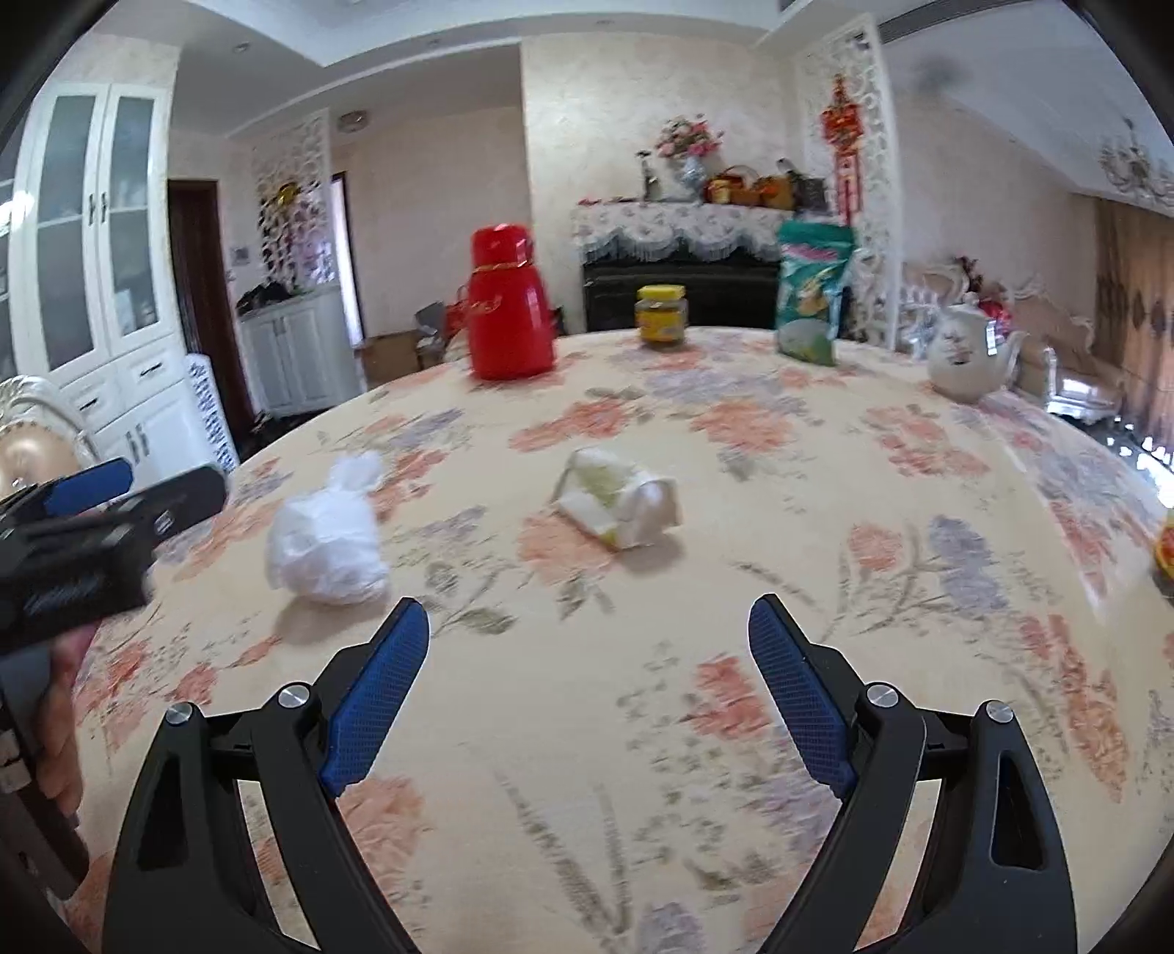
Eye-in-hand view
(1) If a printer prints this photo starting from its bottom edge, which of the tissue packet at [613, 498] or the yellow jar at [662, 310] gets printed first?
[A] the tissue packet [B] the yellow jar
Solution: A
(2) Advising a photographer using on-camera flash on two matching objects: which risks being underexposed, the tissue packet at [613, 498] or the yellow jar at [662, 310]?
[A] the tissue packet [B] the yellow jar
Solution: B
